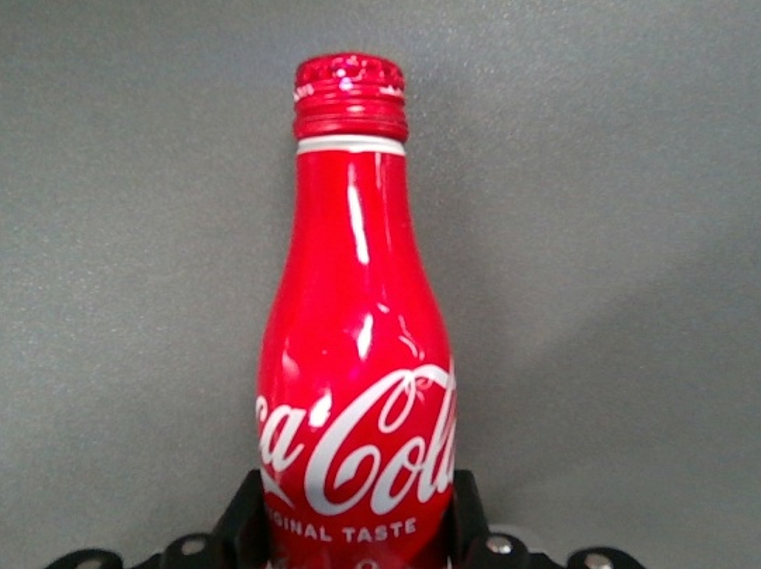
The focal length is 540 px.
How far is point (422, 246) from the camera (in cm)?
16.3
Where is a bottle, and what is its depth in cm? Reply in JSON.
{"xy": [357, 387], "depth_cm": 11.7}
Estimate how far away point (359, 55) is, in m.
0.122
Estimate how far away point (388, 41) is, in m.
0.157
